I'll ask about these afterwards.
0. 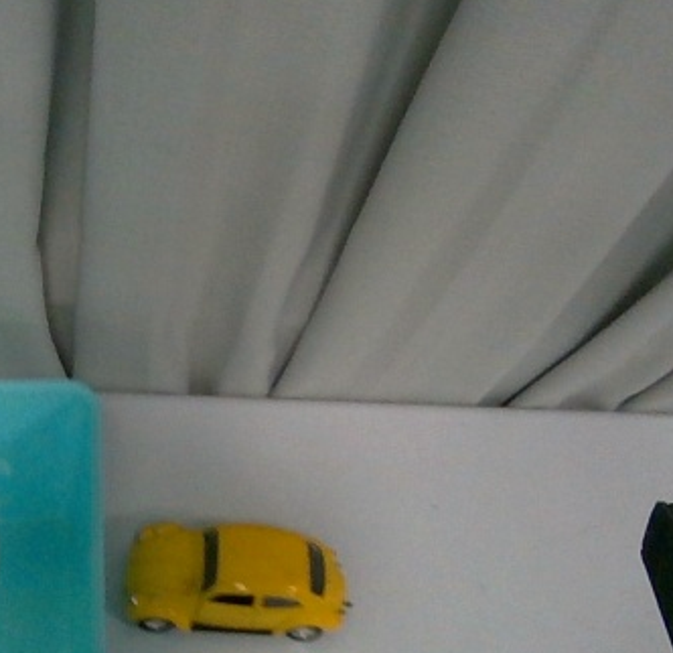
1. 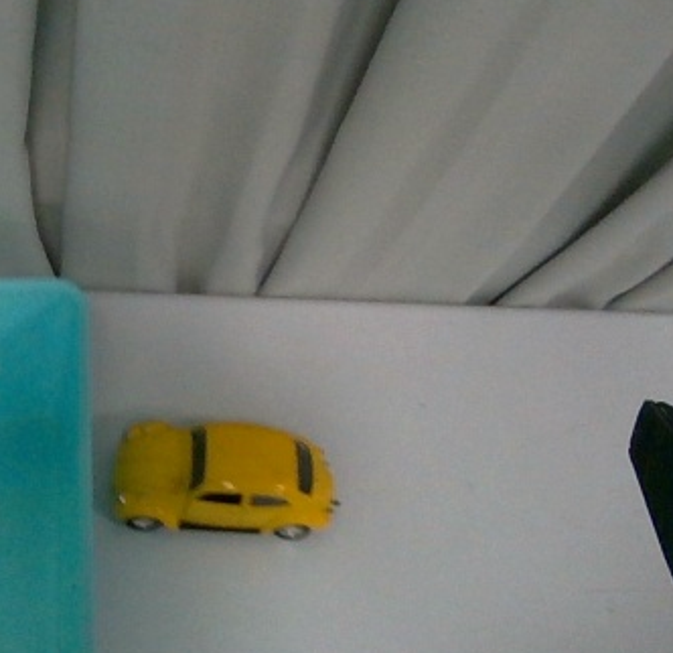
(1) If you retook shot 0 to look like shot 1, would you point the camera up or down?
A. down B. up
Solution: A. down
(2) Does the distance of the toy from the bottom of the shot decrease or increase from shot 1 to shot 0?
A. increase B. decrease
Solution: B. decrease
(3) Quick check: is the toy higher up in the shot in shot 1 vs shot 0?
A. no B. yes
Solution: B. yes
